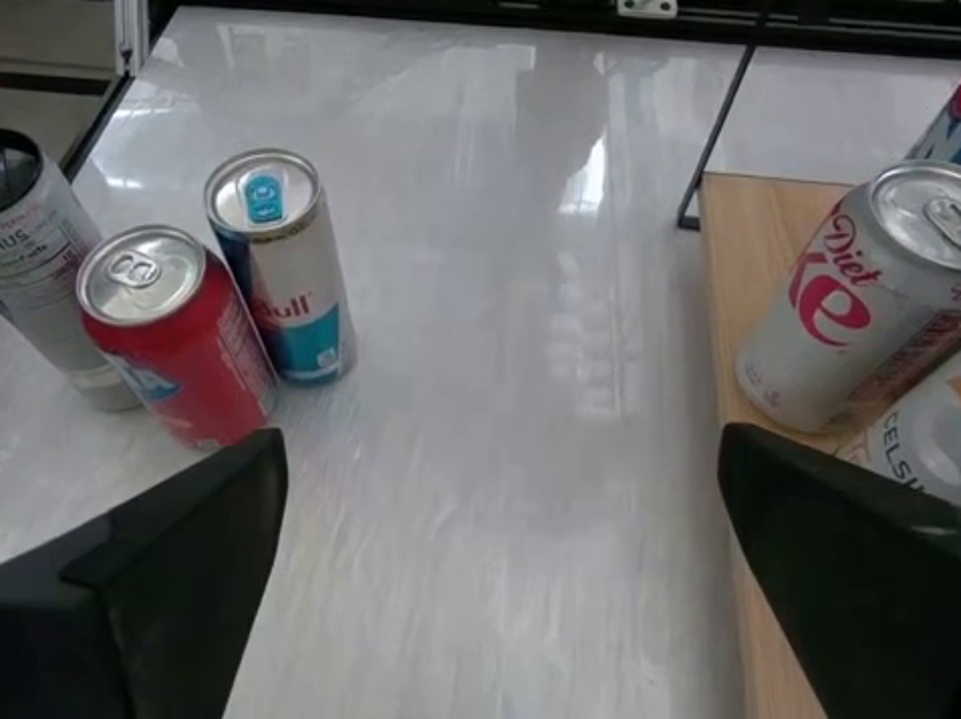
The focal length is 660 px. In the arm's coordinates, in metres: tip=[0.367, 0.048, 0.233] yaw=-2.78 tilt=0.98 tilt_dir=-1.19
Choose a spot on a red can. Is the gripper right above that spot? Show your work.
Red can: pixel (174, 339)
Where the gripper would land: (473, 695)
Gap right in the image ≈ -0.122 m
Gap up in the image ≈ 0.112 m
Image right, in the arm's axes = (cos(yaw), sin(yaw)) = (cos(-2.78), sin(-2.78)) = (-0.935, -0.354)
Image up, in the arm's axes = (-sin(yaw), cos(yaw)) = (0.354, -0.935)
Move = gap right × image right + gap up × image up = -0.122 × (-0.935, -0.354) + 0.112 × (0.354, -0.935) = (0.154, -0.062) m
Goal = tip + move = (0.367, 0.048) + (0.154, -0.062) = (0.521, -0.014) m
Distance to move = √(0.154² + (-0.062)²) = 0.166 m
Lined up (within 0.02 m)? 0.166 ≥ 0.02, so no
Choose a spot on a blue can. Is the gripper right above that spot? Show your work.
Blue can: pixel (283, 264)
Where the gripper would land: (473, 695)
Gap right in the image ≈ -0.083 m
Gap up in the image ≈ 0.152 m
Image right, in the arm's axes = (cos(yaw), sin(yaw)) = (cos(-2.78), sin(-2.78)) = (-0.935, -0.354)
Image up, in the arm's axes = (-sin(yaw), cos(yaw)) = (0.354, -0.935)
Move = gap right × image right + gap up × image up = -0.083 × (-0.935, -0.354) + 0.152 × (0.354, -0.935) = (0.131, -0.113) m
Goal = tip + move = (0.367, 0.048) + (0.131, -0.113) = (0.498, -0.065) m
Distance to move = √(0.131² + (-0.113)²) = 0.173 m
Lined up (within 0.02 m)? 0.173 ≥ 0.02, so no
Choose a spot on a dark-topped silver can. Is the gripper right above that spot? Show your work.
Dark-topped silver can: pixel (7, 250)
Where the gripper would land: (473, 695)
Gap right in the image ≈ -0.185 m
Gap up in the image ≈ 0.135 m
Image right, in the arm's axes = (cos(yaw), sin(yaw)) = (cos(-2.78), sin(-2.78)) = (-0.935, -0.354)
Image up, in the arm's axes = (-sin(yaw), cos(yaw)) = (0.354, -0.935)
Move = gap right × image right + gap up × image up = -0.185 × (-0.935, -0.354) + 0.135 × (0.354, -0.935) = (0.221, -0.061) m
Goal = tip + move = (0.367, 0.048) + (0.221, -0.061) = (0.588, -0.013) m
Distance to move = √(0.221² + (-0.061)²) = 0.229 m
Lined up (within 0.02 m)? 0.229 ≥ 0.02, so no
